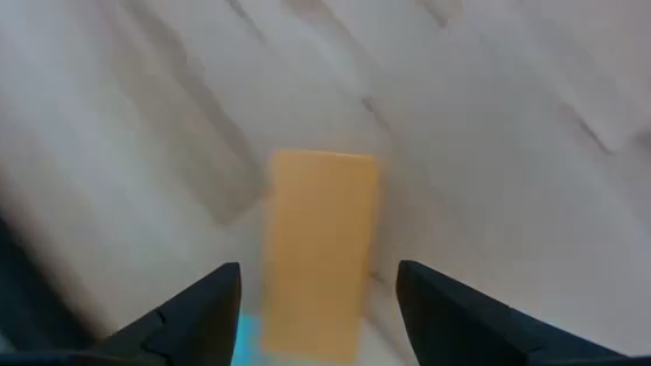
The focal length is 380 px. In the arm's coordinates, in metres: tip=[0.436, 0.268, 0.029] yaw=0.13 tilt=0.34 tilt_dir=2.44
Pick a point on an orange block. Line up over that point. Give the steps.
Orange block: pixel (317, 250)
Going straight down, the gripper lands at: (318, 279)
Gap right in the picture ≈ 0.000 m
Gap up in the picture ≈ 0.009 m
Picture right, in the arm's axes = (cos(yaw), sin(yaw)) = (cos(0.13), sin(0.13)) = (0.992, 0.130)
Picture up, in the arm's axes = (-sin(yaw), cos(yaw)) = (-0.130, 0.992)
Move = gap right * picture right + gap up * picture up = 0.000 * (0.992, 0.130) + 0.009 * (-0.130, 0.992) = (-0.001, 0.009) m
New position = tip + move = (0.436, 0.268) + (-0.001, 0.009) = (0.435, 0.277) m
Length of the move = sqrt((-0.001)^2 + 0.009^2) = 0.009 m
Lined up before moving (within 0.02 m)? 0.009 < 0.02, so yes
